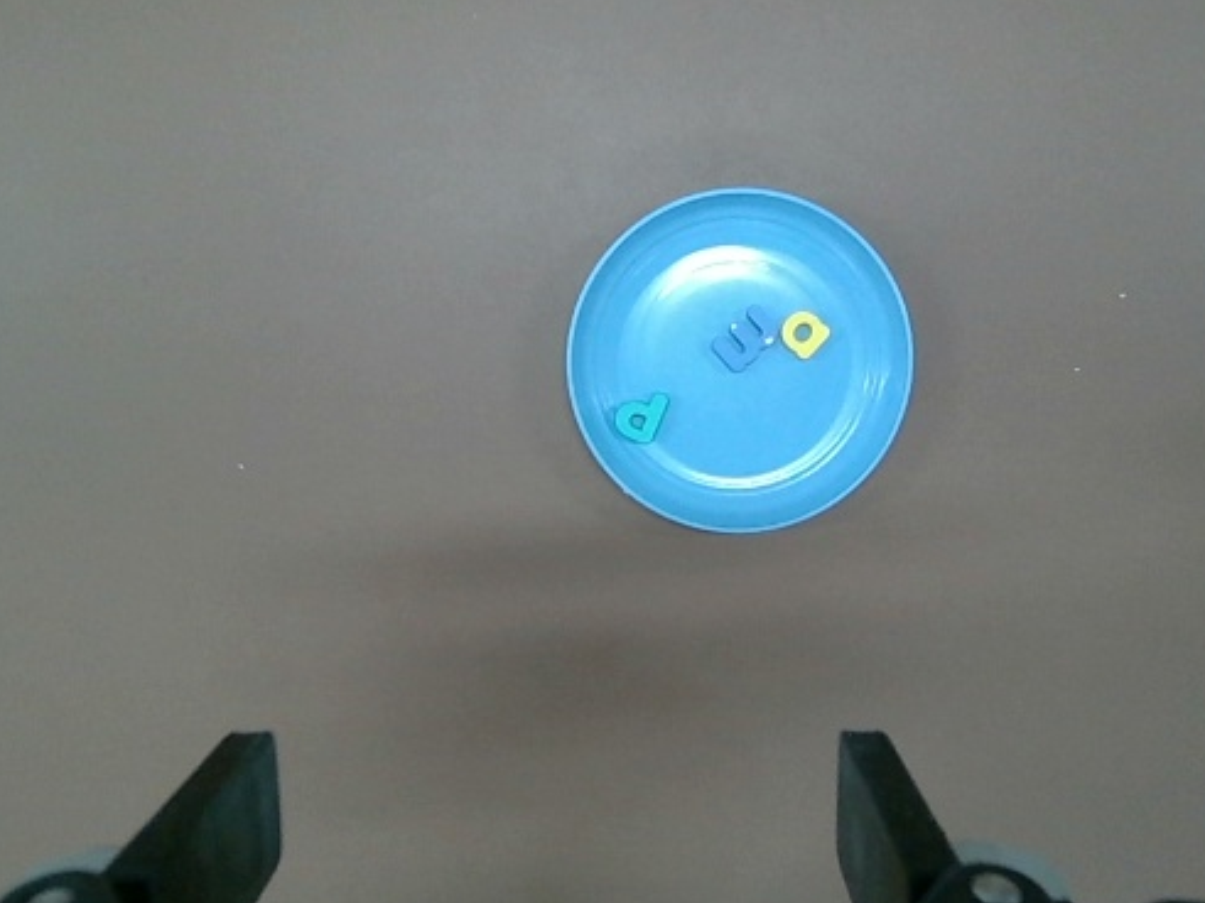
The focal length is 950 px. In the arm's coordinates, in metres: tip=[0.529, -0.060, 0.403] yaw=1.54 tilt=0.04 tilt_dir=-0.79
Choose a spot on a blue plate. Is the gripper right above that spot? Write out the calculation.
Blue plate: at (774, 452)
Spot straight below the gripper: (623, 420)
Gap right in the picture: about 0.089 m
Gap up in the picture: about -0.021 m
Picture right, in the arm's axes = (cos(yaw), sin(yaw)) = (cos(1.54), sin(1.54)) = (0.031, 1.000)
Picture up, in the arm's axes = (-sin(yaw), cos(yaw)) = (-1.000, 0.031)
Move = gap right * picture right + gap up * picture up = 0.089 * (0.031, 1.000) + (-0.021) * (-1.000, 0.031) = (0.024, 0.088) m
New position = tip + move = (0.529, -0.060) + (0.024, 0.088) = (0.553, 0.028) m
Length of the move = sqrt(0.024^2 + 0.088^2) = 0.091 m
Lined up (within 0.02 m)? 0.091 >= 0.02, so no
